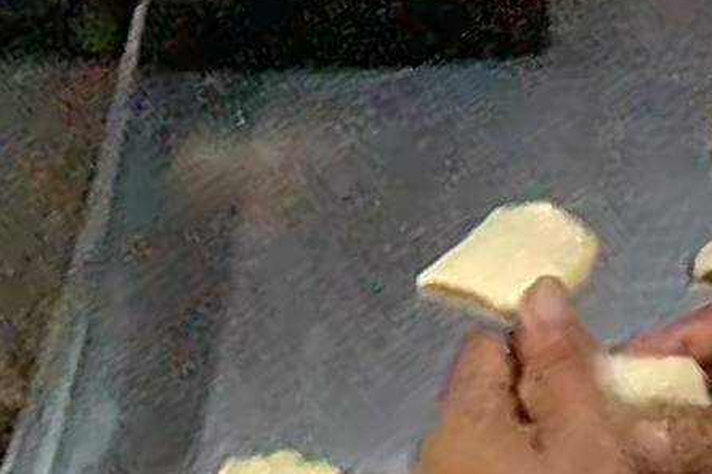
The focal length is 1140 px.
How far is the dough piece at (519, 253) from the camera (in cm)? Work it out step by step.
Endpoints: (451, 306), (565, 209)
Real size ≈ 7.9 cm
Apparent size = √((565 − 451)² + (306 − 209)²) = 150 px
Depth = focal length × real size / apparent size = 1140 × 7.9 / 150 = 60.0 cm
